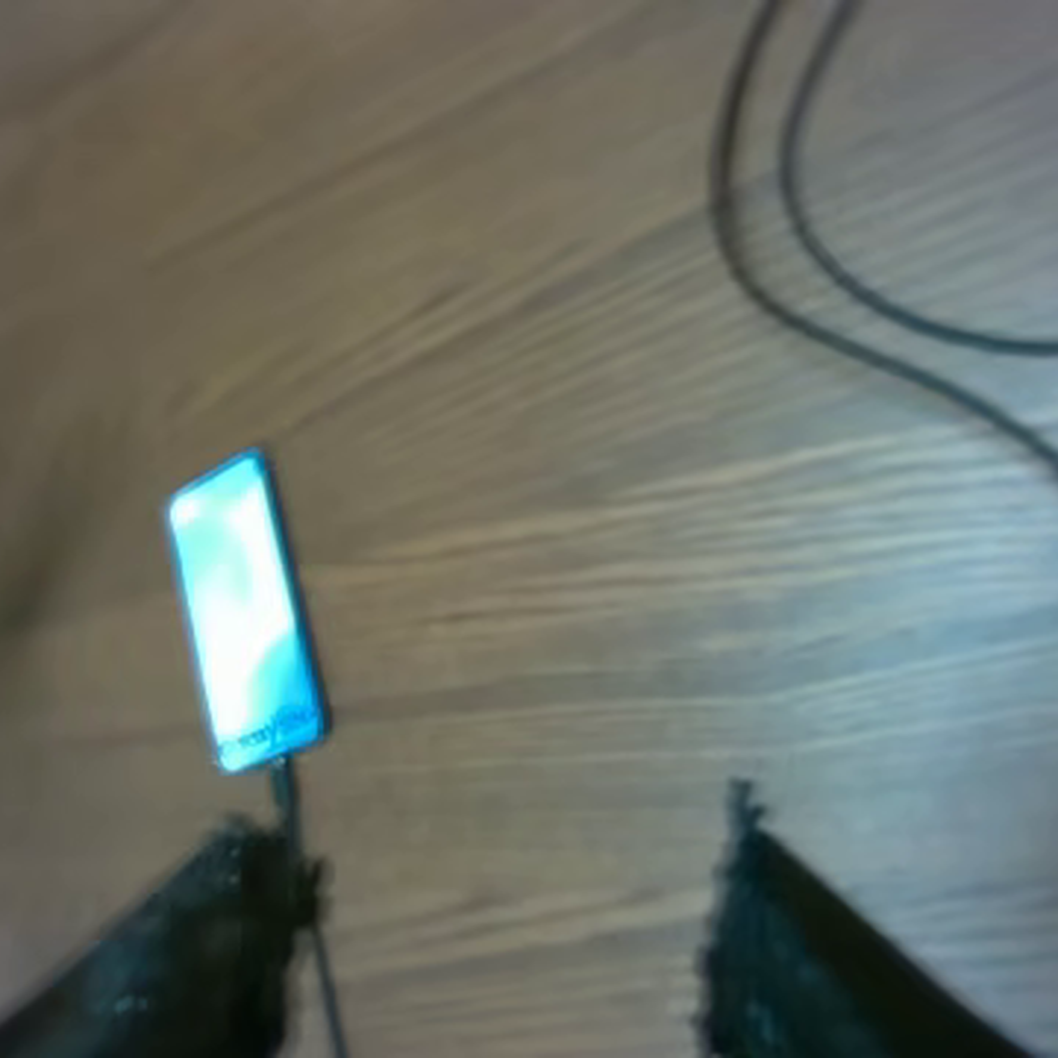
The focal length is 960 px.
Operator: what length is the phone at <265, 709>
Robot: 6.2 in
Operator: Give me the depth of the phone at <265, 709>.
Robot: 19.2 in
